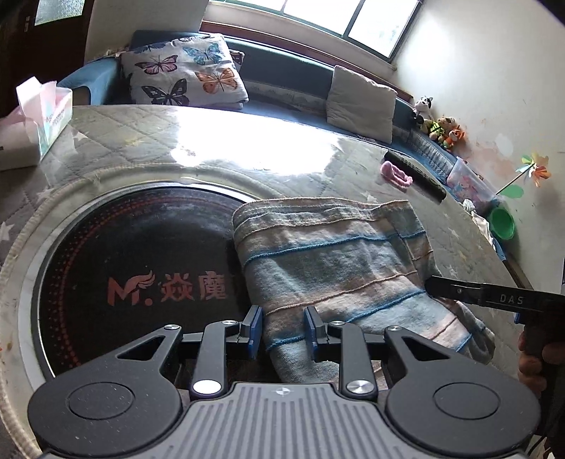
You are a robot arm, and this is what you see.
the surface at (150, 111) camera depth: 33.4 cm
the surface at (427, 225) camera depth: 38.2 cm
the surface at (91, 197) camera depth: 19.6 cm
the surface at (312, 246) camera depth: 19.8 cm
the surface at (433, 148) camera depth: 182.2 cm
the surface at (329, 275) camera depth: 18.9 cm
